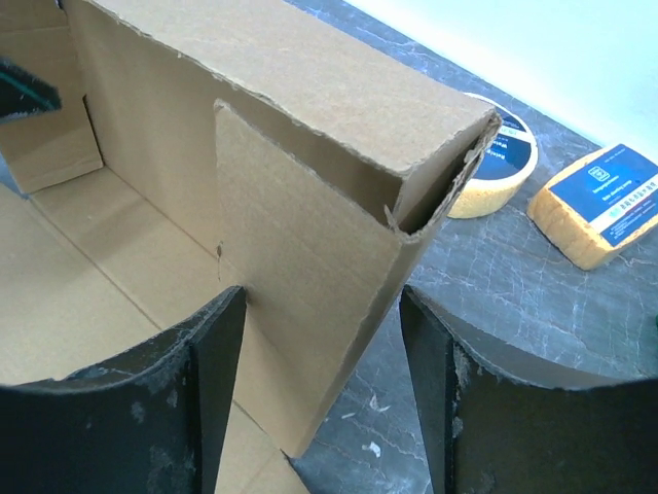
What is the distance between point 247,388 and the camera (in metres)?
0.212

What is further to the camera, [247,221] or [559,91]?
[559,91]

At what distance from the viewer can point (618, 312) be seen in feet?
0.939

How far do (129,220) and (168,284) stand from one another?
6.6cm

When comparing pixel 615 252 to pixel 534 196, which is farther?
pixel 534 196

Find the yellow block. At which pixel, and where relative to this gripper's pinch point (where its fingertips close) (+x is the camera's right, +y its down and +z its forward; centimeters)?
(601,201), offset (20.7, -5.3, 14.7)

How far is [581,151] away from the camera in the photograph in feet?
1.225

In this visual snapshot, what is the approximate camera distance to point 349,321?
0.118 m

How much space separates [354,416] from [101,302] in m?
0.175

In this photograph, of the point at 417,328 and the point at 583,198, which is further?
the point at 583,198

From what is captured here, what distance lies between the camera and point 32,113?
227 millimetres

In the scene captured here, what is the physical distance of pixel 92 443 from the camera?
0.054 metres

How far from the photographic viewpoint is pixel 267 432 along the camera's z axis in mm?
223

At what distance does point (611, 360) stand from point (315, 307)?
24.6 cm

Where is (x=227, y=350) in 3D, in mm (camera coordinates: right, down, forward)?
(-31, 32, 126)

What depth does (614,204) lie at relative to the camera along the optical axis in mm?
295

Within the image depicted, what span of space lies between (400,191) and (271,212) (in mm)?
45

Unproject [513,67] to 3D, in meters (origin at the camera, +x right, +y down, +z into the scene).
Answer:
(0.198, -0.191, 0.423)

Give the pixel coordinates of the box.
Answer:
(258, 72)
